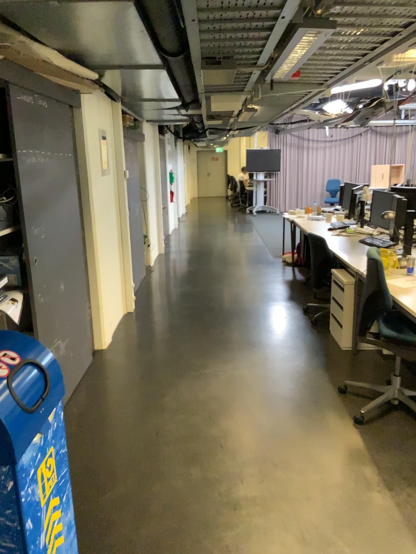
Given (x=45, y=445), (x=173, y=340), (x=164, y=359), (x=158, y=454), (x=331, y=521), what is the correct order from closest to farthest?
1. (x=45, y=445)
2. (x=331, y=521)
3. (x=158, y=454)
4. (x=164, y=359)
5. (x=173, y=340)

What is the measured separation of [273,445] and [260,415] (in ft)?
1.07

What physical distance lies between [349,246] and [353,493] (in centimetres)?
264

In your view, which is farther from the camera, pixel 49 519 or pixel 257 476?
pixel 257 476

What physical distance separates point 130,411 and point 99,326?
49.4 inches

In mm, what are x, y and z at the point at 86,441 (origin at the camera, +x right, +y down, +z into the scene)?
(-706, 1001, 2717)

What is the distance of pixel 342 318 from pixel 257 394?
1.08 m

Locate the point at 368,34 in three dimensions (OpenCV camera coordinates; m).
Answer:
(0.75, -1.11, 2.17)

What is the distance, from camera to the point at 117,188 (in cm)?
470

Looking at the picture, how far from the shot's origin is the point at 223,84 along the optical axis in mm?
2924

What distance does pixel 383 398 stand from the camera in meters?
2.90

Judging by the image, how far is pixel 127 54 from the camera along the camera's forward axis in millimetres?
2574

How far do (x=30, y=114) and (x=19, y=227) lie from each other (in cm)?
66

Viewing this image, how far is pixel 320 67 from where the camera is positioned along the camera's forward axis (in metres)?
2.89

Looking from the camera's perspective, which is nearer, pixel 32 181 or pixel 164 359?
pixel 32 181

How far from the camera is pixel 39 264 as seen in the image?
2.81 m

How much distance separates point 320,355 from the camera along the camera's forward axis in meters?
3.87

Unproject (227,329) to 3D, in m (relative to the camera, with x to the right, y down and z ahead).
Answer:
(0.20, 0.56, 4.48)

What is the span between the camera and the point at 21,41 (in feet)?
7.36

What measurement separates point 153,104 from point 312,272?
2481 mm

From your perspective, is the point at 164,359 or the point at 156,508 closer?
the point at 156,508

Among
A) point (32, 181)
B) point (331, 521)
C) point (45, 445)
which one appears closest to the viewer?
point (45, 445)

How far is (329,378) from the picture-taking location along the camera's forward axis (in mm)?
3432
